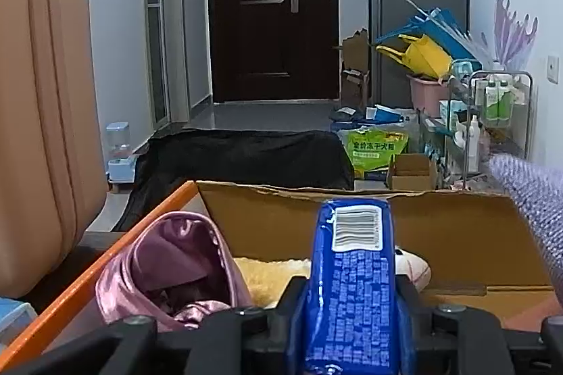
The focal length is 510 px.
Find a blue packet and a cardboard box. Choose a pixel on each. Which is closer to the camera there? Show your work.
Blue packet: pixel (351, 317), depth ~ 12.3 cm
Cardboard box: pixel (411, 173), depth ~ 205.9 cm
Comparison: 12.3 < 205.9
Closer to the camera: blue packet
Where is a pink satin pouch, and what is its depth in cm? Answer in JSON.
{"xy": [178, 274], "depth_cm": 18.6}
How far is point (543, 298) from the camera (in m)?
0.296
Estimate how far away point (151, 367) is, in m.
0.083
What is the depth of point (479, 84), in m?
1.736
